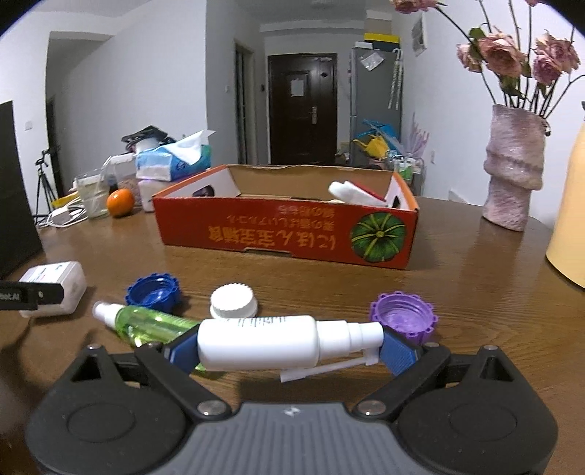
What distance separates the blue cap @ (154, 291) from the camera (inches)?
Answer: approximately 9.7 in
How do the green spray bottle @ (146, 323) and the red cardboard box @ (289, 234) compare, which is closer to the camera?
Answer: the green spray bottle
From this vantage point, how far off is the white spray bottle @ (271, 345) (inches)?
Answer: approximately 4.4 in
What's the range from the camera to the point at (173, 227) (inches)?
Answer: approximately 13.1 in
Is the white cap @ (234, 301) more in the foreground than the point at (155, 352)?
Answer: nope
